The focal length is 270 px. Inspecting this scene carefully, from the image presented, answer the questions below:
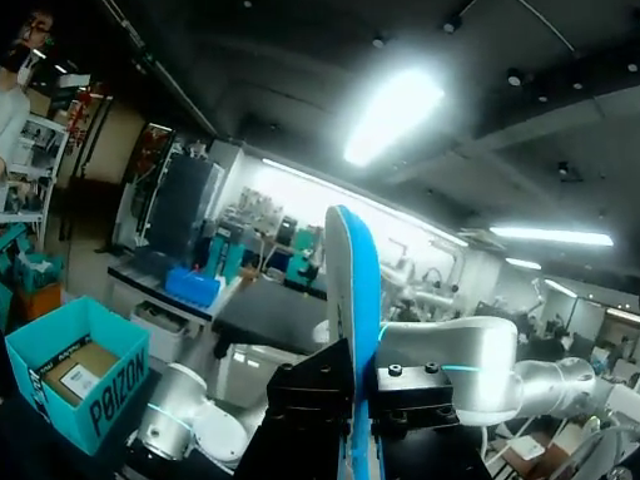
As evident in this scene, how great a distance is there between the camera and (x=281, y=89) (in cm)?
346.9

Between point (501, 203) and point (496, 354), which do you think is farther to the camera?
point (501, 203)

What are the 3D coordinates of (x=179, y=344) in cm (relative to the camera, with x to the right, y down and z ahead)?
(-104.4, 72.3, 161.3)

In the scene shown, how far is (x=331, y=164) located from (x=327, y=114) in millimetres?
1780

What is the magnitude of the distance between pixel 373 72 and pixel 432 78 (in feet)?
2.142

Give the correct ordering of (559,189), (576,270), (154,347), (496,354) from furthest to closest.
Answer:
(576,270) → (559,189) → (154,347) → (496,354)

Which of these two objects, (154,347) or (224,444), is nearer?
(224,444)

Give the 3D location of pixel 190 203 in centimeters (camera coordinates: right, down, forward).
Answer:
(-87.3, -24.4, 161.3)

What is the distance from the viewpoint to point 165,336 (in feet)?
4.778

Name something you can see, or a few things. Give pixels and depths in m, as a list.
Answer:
- blue insole (357, 302): 0.102 m

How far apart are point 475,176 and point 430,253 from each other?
2.348 m

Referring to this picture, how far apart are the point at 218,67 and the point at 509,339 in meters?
4.490

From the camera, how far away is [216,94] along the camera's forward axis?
4168 millimetres

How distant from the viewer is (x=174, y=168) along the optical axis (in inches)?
62.02

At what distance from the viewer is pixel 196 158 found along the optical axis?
5.244 feet

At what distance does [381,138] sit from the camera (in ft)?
9.164

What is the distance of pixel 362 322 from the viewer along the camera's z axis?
0.335 feet

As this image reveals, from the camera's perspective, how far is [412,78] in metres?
1.571
